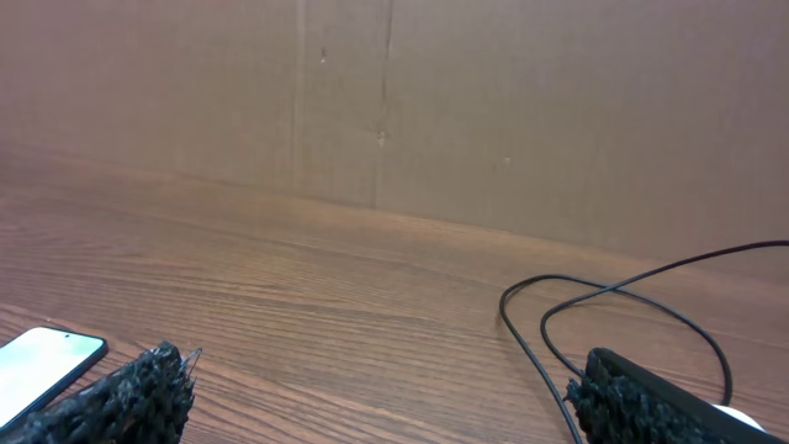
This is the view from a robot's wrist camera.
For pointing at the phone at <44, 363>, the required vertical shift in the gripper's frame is down.
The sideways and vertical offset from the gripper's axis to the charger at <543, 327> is 155 millimetres right and 200 millimetres down.
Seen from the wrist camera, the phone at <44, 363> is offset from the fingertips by 272 millimetres left.
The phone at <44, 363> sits 310 millimetres from the camera.
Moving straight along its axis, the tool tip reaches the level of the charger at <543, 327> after 257 millimetres.
